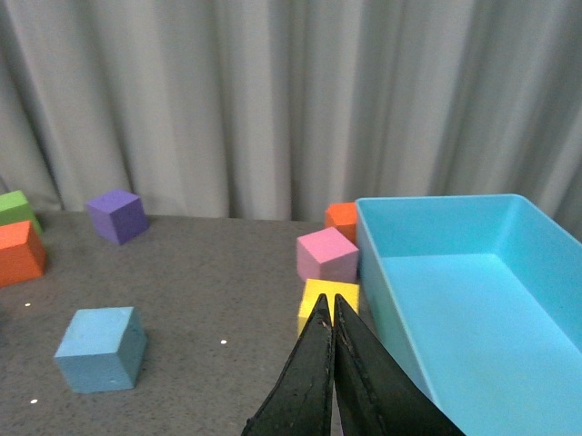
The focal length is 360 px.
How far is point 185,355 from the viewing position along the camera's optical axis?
40.4cm

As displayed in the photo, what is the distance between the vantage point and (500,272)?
1.707 ft

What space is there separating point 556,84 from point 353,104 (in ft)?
1.004

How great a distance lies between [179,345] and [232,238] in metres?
0.217

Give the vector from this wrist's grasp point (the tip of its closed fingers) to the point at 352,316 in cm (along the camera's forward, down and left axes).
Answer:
(-1.1, 0.1, -0.7)

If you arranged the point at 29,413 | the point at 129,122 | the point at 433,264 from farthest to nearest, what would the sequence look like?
the point at 129,122 > the point at 433,264 > the point at 29,413

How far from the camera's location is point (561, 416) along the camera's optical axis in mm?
346

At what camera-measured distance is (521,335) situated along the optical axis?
42.4 cm

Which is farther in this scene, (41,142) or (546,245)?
(41,142)

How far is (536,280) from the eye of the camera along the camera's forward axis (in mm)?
472

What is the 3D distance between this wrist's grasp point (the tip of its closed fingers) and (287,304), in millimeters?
378

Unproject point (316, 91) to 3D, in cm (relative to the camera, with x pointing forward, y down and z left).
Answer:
(56.1, -20.4, -3.8)

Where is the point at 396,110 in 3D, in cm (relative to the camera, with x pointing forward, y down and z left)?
(58.6, -18.2, -17.1)

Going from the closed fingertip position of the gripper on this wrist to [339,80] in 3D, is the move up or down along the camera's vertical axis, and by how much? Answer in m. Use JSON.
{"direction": "up", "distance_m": 0.232}

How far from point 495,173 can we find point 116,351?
591 millimetres

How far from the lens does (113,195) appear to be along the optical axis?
1.959ft

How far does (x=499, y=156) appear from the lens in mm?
572

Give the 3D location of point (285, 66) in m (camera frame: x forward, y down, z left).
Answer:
(0.516, -0.223, 0.008)

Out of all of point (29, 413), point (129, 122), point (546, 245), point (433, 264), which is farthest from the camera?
point (129, 122)

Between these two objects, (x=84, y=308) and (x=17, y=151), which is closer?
(x=84, y=308)

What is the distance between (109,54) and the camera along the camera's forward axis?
1.756 ft

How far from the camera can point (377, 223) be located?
0.519 m

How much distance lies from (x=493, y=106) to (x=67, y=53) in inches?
25.04

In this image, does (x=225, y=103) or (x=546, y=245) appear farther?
(x=225, y=103)

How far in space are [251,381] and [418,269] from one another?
0.948 ft

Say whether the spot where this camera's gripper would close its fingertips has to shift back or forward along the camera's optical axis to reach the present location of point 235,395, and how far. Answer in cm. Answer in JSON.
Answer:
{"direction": "forward", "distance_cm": 26.2}
